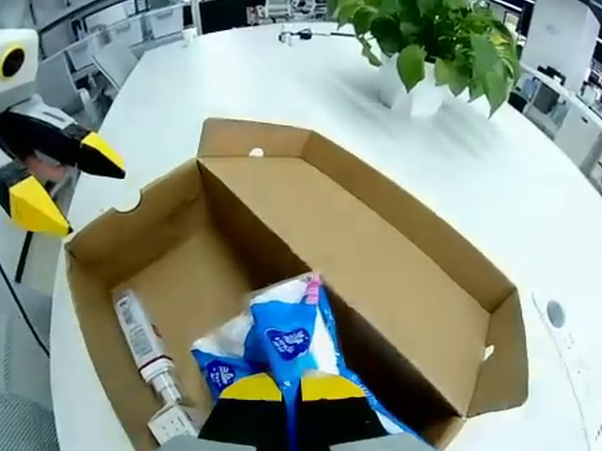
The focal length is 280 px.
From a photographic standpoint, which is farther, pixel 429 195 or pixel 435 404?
pixel 429 195

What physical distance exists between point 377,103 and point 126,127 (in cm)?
52.9

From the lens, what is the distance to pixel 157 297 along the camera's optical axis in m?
0.24

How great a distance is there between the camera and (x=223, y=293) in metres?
0.25

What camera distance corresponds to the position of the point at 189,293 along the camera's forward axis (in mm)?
244

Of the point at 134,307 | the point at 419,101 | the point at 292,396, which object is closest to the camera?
the point at 292,396

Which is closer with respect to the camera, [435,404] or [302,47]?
[435,404]

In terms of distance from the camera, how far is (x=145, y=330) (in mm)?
194

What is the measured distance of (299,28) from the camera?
107.9 cm

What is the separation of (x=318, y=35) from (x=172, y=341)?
48.06 inches

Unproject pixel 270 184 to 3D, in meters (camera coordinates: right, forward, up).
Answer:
(-0.027, 0.246, 0.037)

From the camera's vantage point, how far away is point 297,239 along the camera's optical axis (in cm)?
19.1

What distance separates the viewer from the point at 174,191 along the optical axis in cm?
23.5

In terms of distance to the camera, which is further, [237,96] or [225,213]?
[237,96]

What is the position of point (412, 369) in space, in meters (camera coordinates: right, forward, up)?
(0.064, 0.130, -0.079)

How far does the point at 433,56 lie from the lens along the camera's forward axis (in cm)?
34.4

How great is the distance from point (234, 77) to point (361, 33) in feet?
1.17

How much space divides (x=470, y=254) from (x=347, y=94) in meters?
0.44

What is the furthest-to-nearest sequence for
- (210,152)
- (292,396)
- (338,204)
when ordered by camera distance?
1. (338,204)
2. (210,152)
3. (292,396)

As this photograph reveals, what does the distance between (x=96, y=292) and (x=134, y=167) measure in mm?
255

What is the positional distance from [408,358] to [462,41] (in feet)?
1.52

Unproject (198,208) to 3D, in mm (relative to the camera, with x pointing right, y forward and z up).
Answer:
(-103, 266, 18)

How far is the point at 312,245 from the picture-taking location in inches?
7.53
